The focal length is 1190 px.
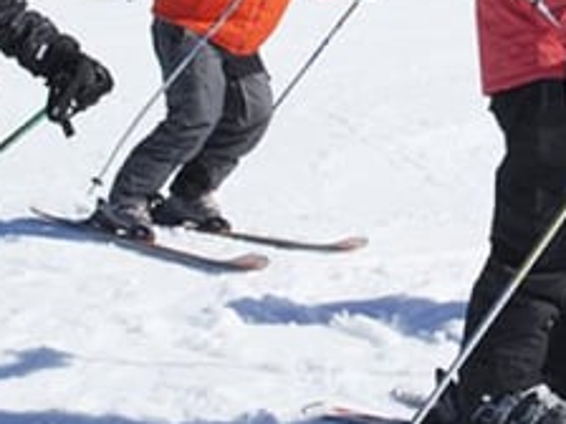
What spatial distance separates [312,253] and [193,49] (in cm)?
118

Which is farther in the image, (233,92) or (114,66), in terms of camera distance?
(114,66)

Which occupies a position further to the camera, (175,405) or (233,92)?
(233,92)

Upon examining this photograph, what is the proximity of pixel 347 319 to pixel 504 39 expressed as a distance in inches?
71.0

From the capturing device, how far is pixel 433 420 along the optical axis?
3364mm

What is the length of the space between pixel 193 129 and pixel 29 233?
3.52 feet

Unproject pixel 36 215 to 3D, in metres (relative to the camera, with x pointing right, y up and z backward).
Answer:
(-1.38, -0.01, -6.93)

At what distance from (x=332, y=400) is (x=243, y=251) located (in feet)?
7.58

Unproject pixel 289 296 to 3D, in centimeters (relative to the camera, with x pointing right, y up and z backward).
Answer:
(3, -36, -513)

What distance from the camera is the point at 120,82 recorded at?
578 inches

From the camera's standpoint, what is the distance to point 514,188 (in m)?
3.18

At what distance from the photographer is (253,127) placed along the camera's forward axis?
6.51 metres

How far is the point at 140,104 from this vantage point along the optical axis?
1258cm

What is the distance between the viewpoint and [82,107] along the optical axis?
3.34 m

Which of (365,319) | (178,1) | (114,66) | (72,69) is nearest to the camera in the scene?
(72,69)

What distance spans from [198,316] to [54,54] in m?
1.75

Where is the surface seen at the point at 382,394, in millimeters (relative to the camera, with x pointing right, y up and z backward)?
(322, -585, -3825)

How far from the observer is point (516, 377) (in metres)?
3.17

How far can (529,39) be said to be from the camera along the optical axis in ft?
10.3

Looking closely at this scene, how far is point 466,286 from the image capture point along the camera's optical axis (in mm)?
5286

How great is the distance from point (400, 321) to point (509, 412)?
1.60 metres

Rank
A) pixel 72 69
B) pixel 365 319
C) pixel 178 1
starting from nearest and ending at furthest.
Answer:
1. pixel 72 69
2. pixel 365 319
3. pixel 178 1
